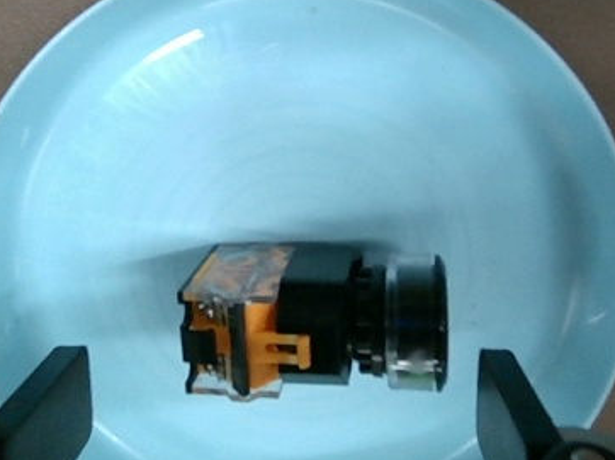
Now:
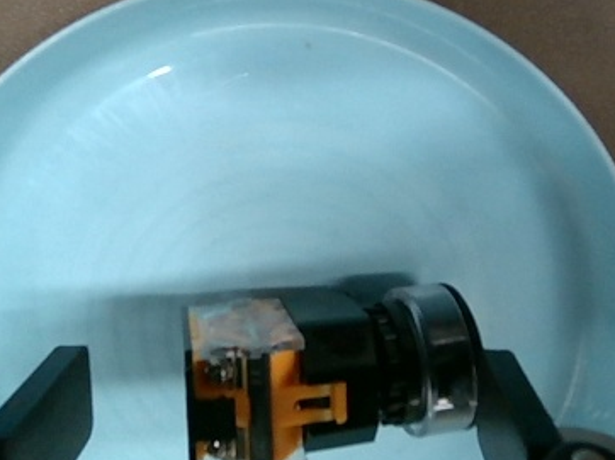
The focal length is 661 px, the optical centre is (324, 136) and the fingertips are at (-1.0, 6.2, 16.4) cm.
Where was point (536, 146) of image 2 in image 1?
[527, 97]
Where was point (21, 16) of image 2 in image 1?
out of view
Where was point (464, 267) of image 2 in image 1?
[467, 214]
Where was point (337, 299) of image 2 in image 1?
[337, 254]
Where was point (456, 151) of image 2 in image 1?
[454, 104]
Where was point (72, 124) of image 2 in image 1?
[107, 91]
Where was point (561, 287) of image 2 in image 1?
[555, 234]
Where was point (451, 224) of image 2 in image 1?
[452, 174]
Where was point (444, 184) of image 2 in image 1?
[446, 135]
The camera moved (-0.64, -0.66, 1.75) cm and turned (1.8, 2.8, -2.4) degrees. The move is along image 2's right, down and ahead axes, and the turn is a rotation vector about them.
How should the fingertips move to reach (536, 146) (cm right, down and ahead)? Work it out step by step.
Same point in image 1: (527, 97)
Lens distortion: small
Corrected for the turn = (527, 97) rotated by (-1.8, -2.8, 2.4) degrees = (493, 126)
Parallax in x = 493 - 536 = -43 px
Pixels from centre = 493 - 324 = 169 px
Depth = (focal length * move right - pixels from centre * move ahead) / parallax = (661 * (-0.64) - 169 * 1.75) / (-43) = (-423.04 - 295.75) / (-43) = -718.79 / (-43) = 16.7 cm
Right of the camera = (x - centre x) * depth / focal length = (536 - 324) * 16.7 / 661 = 5.4 cm
Down from the camera = (y - centre y) * depth / focal length = (146 - 136) * 16.7 / 661 = 0.3 cm
From the fingertips = (right, down, depth) - fingertips = (5.4, 0.3, 16.7) - (-1.0, 6.2, 16.4) = (6.4, -5.9, 0.3) cm
Between the fingers? no
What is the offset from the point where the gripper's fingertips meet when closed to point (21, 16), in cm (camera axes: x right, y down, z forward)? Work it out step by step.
Same point in image 1: out of view, so can't triangulate
Depth ≈ 15.9 cm
Right of the camera = (x - centre x) * depth / focal length = (21 - 324) * 15.9 / 661 = -7.3 cm
Down from the camera = (y - centre y) * depth / focal length = (16 - 136) * 15.9 / 661 = -2.9 cm
From the fingertips = (right, down, depth) - fingertips = (-7.3, -2.9, 15.9) - (-1.0, 6.2, 16.4) = (-6.3, -9.1, -0.5) cm
Between the fingers? no
